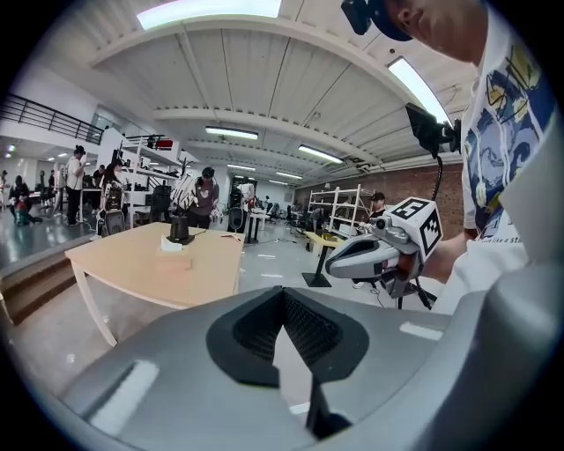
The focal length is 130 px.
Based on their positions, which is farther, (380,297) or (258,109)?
(258,109)

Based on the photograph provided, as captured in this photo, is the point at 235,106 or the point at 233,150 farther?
the point at 233,150

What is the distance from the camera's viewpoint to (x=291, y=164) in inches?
198.21

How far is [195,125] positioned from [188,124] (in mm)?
196

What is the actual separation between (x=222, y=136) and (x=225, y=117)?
66.9cm

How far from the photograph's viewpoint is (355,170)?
11.998ft

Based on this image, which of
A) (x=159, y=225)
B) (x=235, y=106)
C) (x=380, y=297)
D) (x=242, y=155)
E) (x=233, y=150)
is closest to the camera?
(x=159, y=225)

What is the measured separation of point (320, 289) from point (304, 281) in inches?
11.35

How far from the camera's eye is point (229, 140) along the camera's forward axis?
3.668 meters

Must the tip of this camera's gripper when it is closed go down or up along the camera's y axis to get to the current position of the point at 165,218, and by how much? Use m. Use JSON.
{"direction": "up", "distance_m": 0.166}

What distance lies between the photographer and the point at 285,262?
258.3 cm

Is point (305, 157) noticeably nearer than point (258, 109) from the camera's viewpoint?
No

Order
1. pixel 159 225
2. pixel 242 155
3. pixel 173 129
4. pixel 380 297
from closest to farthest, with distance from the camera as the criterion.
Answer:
pixel 159 225 < pixel 380 297 < pixel 173 129 < pixel 242 155

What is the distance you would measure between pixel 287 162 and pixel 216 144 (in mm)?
2704

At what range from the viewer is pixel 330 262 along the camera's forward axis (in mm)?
180

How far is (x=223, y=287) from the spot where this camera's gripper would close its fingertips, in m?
0.486

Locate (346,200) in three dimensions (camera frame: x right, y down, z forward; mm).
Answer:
(2291, -821, 4306)

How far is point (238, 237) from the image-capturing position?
118.1 cm

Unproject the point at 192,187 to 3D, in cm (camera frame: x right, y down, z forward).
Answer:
(-134.2, -56.0, 176.5)

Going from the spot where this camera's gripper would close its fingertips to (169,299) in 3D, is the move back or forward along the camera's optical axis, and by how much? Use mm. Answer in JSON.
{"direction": "forward", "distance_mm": 225}

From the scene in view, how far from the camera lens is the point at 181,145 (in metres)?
3.414

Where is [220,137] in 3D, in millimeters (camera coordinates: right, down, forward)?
(-1482, -2127, 2774)

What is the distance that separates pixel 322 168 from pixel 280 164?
1.687m

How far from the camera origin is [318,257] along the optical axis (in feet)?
10.366

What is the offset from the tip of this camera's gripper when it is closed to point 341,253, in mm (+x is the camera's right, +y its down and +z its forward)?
(86, -8, 82)

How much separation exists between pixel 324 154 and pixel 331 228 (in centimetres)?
235.4

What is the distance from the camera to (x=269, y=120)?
2338mm
